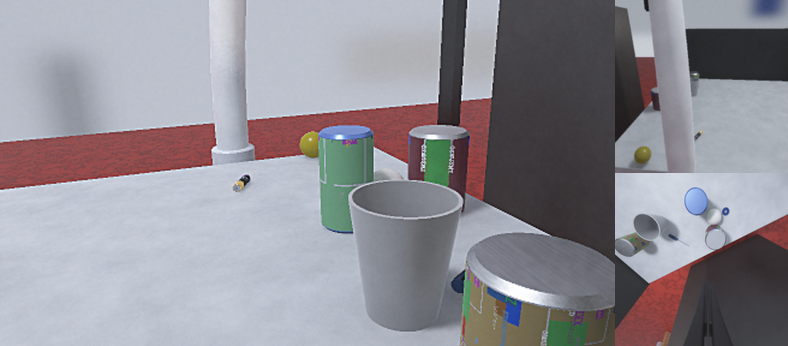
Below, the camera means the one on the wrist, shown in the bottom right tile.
camera range to the cup @ x=649, y=225 (centimeters) = 38.9
depth of the can @ x=715, y=237 (centimeters) = 31.5
the ball @ x=714, y=216 observed depth (centimeters) = 33.3
lens-to-screwdriver @ x=675, y=238 distance (centimeters) = 42.6
the gear @ x=727, y=212 distance from viewpoint (centimeters) = 36.7
